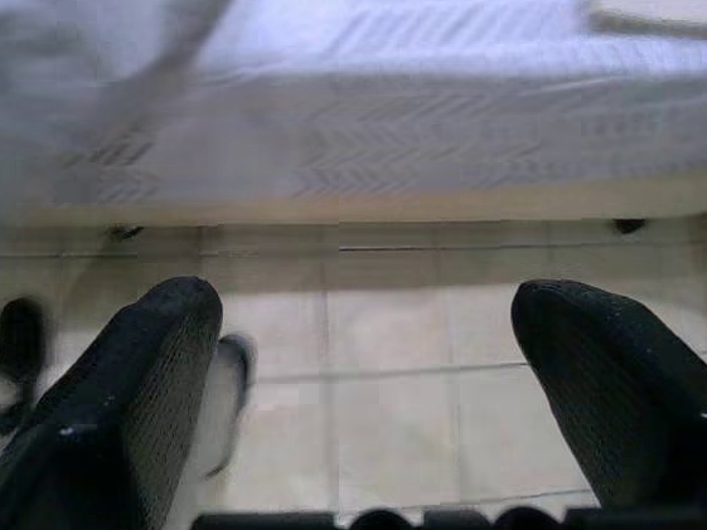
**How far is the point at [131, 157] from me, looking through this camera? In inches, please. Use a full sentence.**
The scene depth at the point at [131, 157] is 16.3 inches.

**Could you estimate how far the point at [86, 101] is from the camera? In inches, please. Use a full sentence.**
From the viewpoint of this photo, the point at [86, 101] is 12.2 inches away.

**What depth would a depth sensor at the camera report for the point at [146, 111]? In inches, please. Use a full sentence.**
The photo places the point at [146, 111] at a depth of 14.2 inches.

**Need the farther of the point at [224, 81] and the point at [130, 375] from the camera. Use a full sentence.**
Comparing the point at [130, 375] and the point at [224, 81], the more distant object is the point at [224, 81].

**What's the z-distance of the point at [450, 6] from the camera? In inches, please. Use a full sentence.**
Looking through the camera, the point at [450, 6] is about 14.0 inches away.

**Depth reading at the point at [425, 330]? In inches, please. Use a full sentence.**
From where the picture was taken, the point at [425, 330] is about 30.0 inches away.

